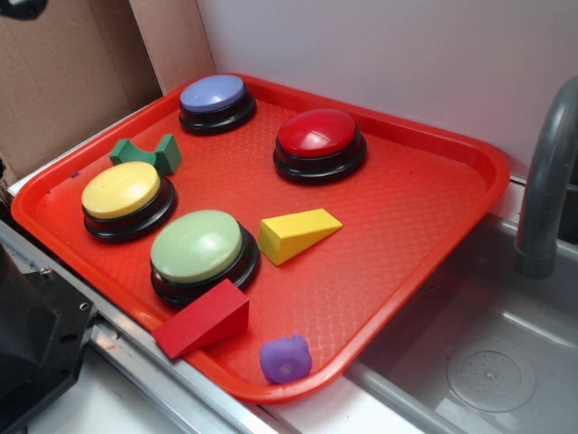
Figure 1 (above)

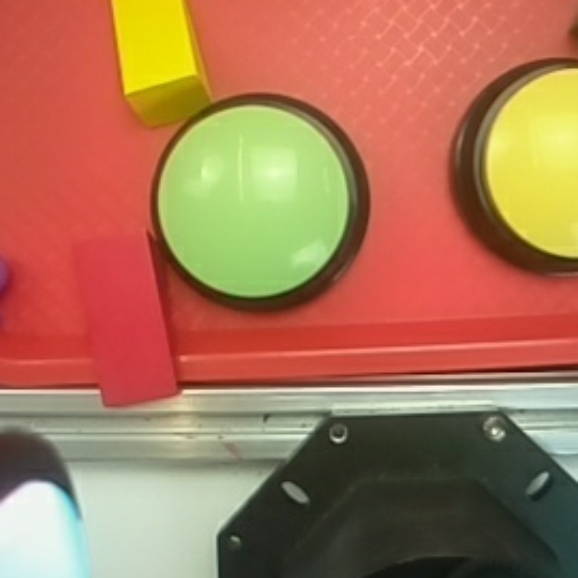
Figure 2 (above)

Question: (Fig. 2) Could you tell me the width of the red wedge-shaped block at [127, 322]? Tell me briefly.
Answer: 3.1 centimeters wide.

